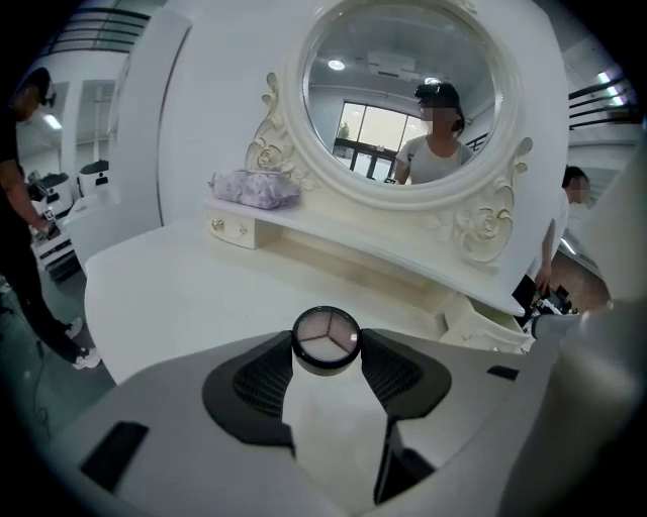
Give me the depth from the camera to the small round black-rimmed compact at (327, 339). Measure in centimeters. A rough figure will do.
9
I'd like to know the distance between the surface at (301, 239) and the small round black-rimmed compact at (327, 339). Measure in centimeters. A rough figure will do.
31
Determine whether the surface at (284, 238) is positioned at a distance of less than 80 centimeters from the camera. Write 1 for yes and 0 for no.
1
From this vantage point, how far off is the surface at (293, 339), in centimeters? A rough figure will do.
9
